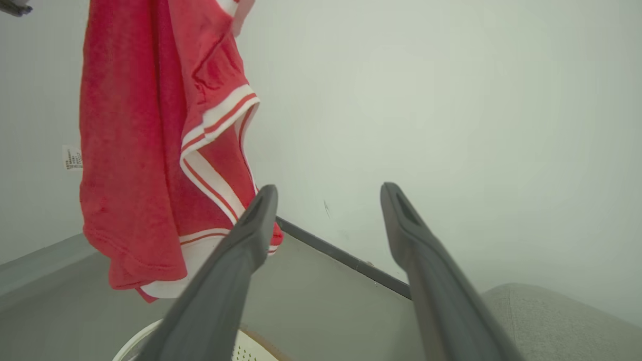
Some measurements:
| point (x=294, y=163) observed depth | 92.3 cm |
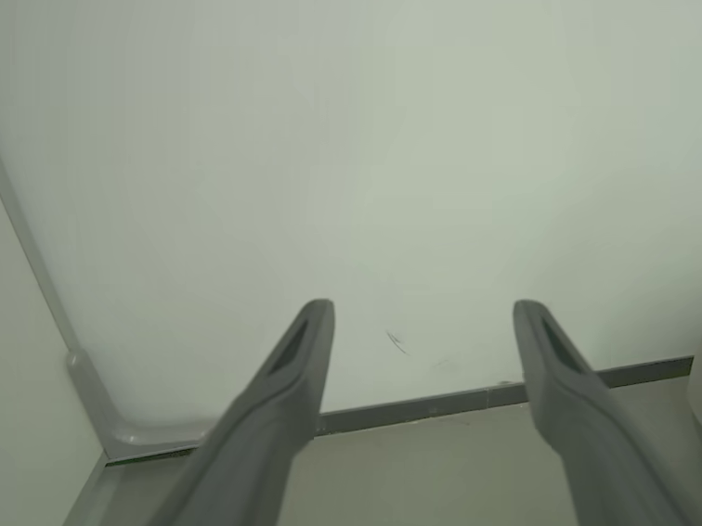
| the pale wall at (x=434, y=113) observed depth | 65.7 cm |
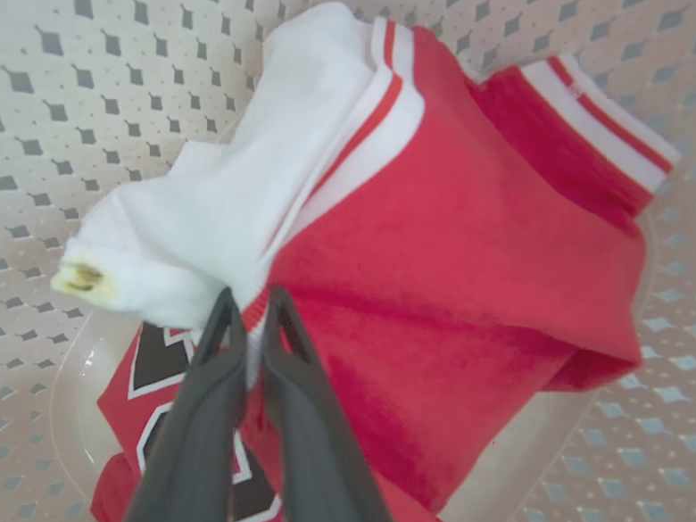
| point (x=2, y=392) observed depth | 17.1 cm |
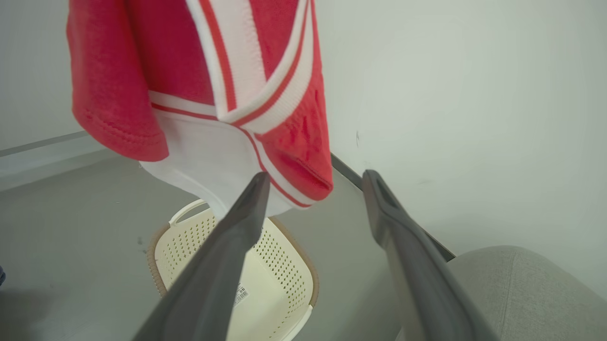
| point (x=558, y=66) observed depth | 38.7 cm |
